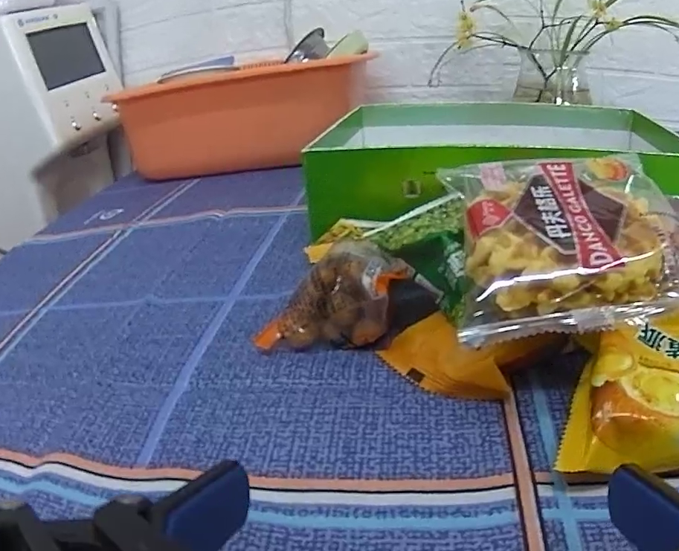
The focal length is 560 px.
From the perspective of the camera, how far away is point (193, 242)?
43.0 cm

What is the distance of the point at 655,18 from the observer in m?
0.572

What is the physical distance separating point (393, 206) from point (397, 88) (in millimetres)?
489

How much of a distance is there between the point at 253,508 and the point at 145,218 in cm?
39.1

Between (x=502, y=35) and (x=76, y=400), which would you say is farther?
(x=502, y=35)

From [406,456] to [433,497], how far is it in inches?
0.92

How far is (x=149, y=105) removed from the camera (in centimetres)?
58.2

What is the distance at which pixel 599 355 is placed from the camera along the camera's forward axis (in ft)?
0.610

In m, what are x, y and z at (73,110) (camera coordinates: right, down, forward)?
(-0.378, -0.235, 0.691)

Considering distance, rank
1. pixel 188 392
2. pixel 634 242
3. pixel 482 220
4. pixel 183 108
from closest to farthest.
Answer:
pixel 634 242, pixel 482 220, pixel 188 392, pixel 183 108

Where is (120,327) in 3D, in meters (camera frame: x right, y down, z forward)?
(-0.134, 0.028, 0.318)

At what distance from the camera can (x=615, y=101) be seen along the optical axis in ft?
2.416

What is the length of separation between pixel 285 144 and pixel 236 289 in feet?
0.962

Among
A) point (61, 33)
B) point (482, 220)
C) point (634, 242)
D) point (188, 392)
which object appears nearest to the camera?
point (634, 242)

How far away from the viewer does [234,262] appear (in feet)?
1.258

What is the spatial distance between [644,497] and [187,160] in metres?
0.604

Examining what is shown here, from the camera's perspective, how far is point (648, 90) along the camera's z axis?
2.352ft

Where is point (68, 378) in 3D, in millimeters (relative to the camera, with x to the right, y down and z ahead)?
(-150, 52, 275)

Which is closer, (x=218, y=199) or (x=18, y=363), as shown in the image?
(x=18, y=363)

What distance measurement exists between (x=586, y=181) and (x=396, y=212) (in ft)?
0.504

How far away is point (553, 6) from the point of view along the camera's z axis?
2.267 ft

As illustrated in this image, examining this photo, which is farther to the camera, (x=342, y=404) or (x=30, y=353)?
(x=30, y=353)

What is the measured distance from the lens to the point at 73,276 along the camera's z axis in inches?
16.02
